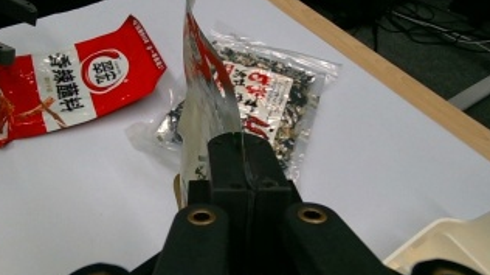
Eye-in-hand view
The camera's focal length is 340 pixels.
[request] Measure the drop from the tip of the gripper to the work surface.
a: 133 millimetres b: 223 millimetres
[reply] b
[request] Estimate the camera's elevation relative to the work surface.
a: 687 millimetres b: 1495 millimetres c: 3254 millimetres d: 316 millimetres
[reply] d
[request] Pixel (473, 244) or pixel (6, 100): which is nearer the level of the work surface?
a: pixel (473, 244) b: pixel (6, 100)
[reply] b
